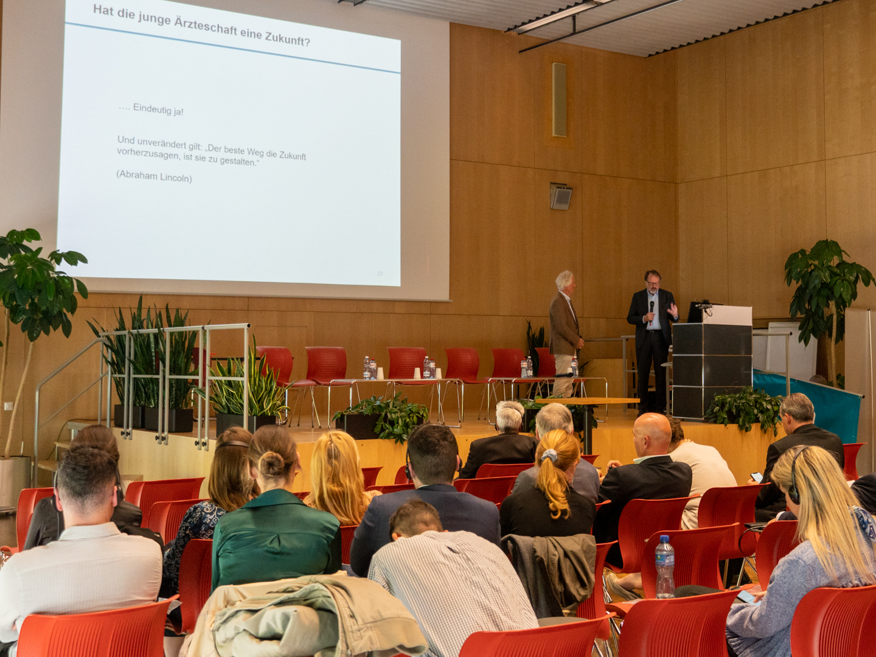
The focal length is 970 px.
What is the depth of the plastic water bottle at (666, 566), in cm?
365.2
